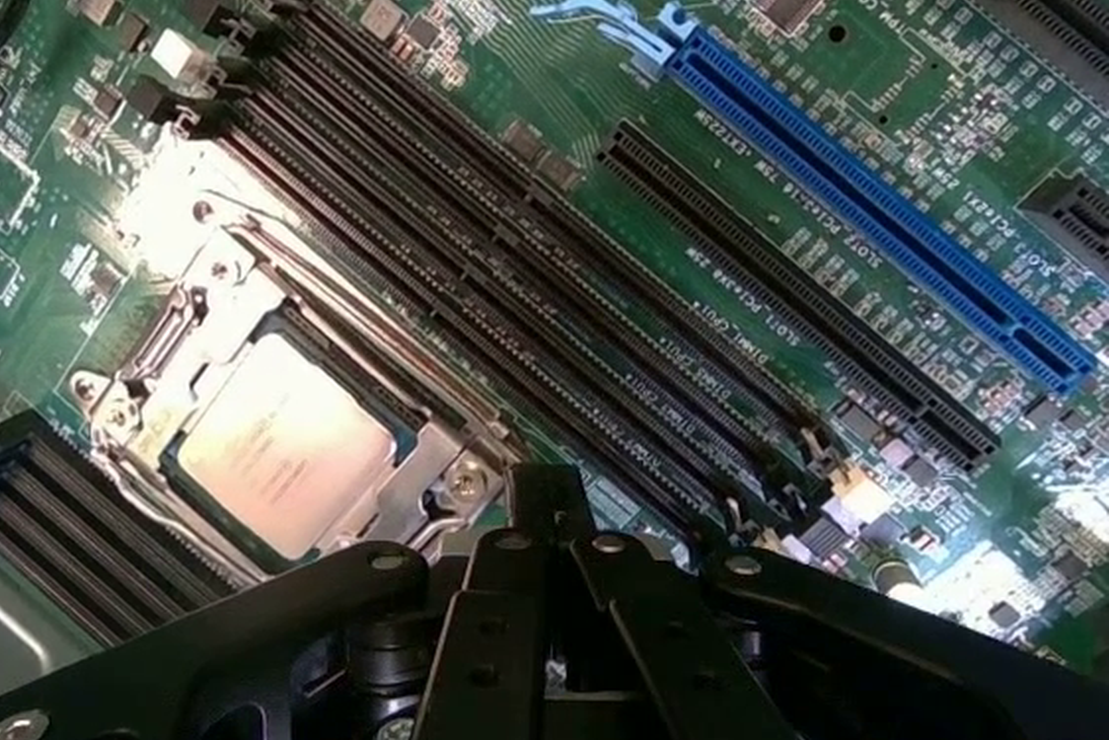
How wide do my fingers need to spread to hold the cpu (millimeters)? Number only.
39
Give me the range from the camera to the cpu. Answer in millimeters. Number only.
170
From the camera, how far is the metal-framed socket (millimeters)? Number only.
173
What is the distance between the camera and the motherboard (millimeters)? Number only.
149
